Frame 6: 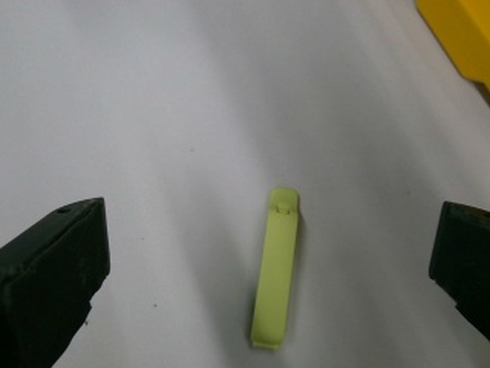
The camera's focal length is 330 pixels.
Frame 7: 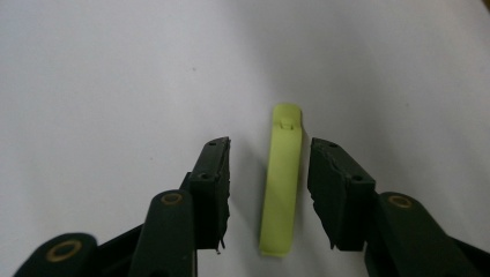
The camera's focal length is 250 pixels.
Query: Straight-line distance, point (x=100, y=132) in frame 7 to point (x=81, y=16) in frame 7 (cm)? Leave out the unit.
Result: 6.3
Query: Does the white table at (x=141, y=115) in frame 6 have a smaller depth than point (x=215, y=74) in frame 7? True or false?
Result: False
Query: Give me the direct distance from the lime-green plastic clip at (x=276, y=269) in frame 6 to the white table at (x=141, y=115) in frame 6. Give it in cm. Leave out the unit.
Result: 10.1
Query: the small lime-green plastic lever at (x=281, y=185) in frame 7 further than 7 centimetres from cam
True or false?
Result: True
